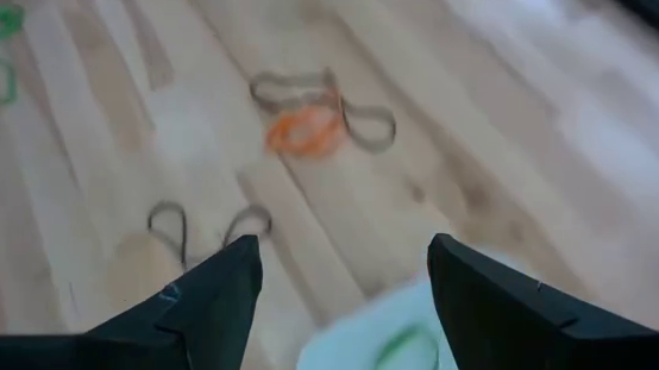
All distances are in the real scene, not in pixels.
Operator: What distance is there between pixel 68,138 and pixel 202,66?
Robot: 15.2 centimetres
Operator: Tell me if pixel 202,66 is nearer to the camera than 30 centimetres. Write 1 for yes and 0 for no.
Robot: 0
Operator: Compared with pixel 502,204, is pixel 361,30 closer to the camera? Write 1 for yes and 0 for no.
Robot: 0
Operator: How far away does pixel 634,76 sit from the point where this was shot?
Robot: 35.9 centimetres
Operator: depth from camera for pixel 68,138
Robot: 37.4 centimetres
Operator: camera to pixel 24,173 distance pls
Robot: 36.2 centimetres
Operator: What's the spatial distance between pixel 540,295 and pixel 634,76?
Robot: 39.0 centimetres
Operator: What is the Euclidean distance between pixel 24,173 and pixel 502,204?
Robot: 44.1 centimetres
